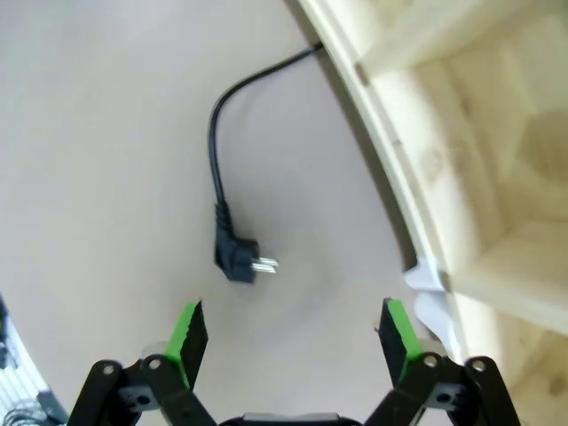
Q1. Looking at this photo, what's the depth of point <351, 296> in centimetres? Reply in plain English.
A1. Roughly 30.0 cm.

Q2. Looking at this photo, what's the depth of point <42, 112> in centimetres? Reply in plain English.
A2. Roughly 24.5 cm.

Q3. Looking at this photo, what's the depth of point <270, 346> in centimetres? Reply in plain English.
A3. Roughly 28.7 cm.

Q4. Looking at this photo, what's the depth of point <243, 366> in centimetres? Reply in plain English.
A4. Roughly 28.3 cm.

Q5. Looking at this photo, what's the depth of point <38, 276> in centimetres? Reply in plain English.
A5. Roughly 24.7 cm.

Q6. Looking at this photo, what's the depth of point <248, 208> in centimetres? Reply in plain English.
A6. Roughly 28.2 cm.

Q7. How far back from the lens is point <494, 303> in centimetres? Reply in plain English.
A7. Roughly 19.5 cm.

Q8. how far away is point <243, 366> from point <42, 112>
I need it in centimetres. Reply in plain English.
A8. approx 32.5 cm

